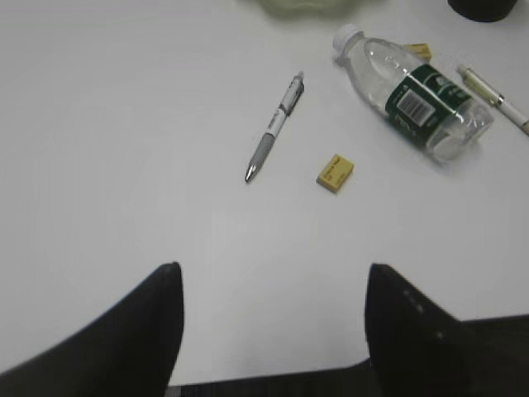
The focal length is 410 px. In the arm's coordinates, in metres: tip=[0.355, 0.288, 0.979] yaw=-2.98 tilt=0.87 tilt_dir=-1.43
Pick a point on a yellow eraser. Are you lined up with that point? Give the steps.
Yellow eraser: pixel (339, 169)
Going straight down, the gripper lands at: (259, 360)
Gap right in the picture ≈ 0.071 m
Gap up in the picture ≈ 0.162 m
Picture right, in the arm's axes = (cos(yaw), sin(yaw)) = (cos(-2.98), sin(-2.98)) = (-0.987, -0.161)
Picture up, in the arm's axes = (-sin(yaw), cos(yaw)) = (0.161, -0.987)
Move = gap right × picture right + gap up × picture up = 0.071 × (-0.987, -0.161) + 0.162 × (0.161, -0.987) = (-0.044, -0.171) m
Target = tip + move = (0.355, 0.288) + (-0.044, -0.171) = (0.311, 0.117) m
Distance to move = √((-0.044)² + (-0.171)²) = 0.177 m
Lined up (within 0.02 m)? 0.177 ≥ 0.02, so no
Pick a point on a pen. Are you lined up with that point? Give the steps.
Pen: pixel (296, 87)
Going straight down, the gripper lands at: (259, 360)
Gap right in the picture ≈ 0.033 m
Gap up in the picture ≈ 0.261 m
Picture right, in the arm's axes = (cos(yaw), sin(yaw)) = (cos(-2.98), sin(-2.98)) = (-0.987, -0.161)
Picture up, in the arm's axes = (-sin(yaw), cos(yaw)) = (0.161, -0.987)
Move = gap right × picture right + gap up × picture up = 0.033 × (-0.987, -0.161) + 0.261 × (0.161, -0.987) = (0.009, -0.263) m
Target = tip + move = (0.355, 0.288) + (0.009, -0.263) = (0.364, 0.025) m
Distance to move = √(0.009² + (-0.263)²) = 0.263 m
Lined up (within 0.02 m)? 0.263 ≥ 0.02, so no
